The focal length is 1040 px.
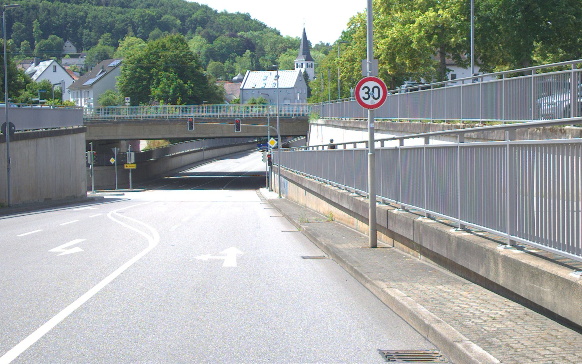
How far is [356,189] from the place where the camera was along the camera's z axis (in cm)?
2774

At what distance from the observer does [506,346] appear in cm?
823

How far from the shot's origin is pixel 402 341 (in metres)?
9.40

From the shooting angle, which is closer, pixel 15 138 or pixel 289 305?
pixel 289 305

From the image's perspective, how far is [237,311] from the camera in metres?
11.4

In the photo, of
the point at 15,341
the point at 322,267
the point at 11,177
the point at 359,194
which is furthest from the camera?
the point at 11,177

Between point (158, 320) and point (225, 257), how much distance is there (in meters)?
8.10

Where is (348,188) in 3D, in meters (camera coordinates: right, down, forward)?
(1.67, 0.28, 29.05)

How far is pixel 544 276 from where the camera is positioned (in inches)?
368

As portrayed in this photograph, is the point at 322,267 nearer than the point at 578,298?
No

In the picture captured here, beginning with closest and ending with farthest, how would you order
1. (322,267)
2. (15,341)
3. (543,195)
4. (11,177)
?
(15,341) → (543,195) → (322,267) → (11,177)

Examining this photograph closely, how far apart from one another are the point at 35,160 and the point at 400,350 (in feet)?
135

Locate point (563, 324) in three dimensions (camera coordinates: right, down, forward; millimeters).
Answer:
(2413, 1277, 9135)

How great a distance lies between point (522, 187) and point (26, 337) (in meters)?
5.16

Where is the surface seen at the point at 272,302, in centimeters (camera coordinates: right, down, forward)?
(-19, 145, 1218)

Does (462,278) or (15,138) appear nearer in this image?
(462,278)

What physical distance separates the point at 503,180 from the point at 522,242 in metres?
1.06

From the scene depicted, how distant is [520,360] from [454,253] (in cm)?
584

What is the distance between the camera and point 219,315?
36.3ft

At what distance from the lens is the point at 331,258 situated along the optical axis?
1884cm

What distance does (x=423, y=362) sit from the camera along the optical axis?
27.9 ft

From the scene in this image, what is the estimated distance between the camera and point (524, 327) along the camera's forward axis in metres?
9.15

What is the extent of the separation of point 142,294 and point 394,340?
4.45 metres
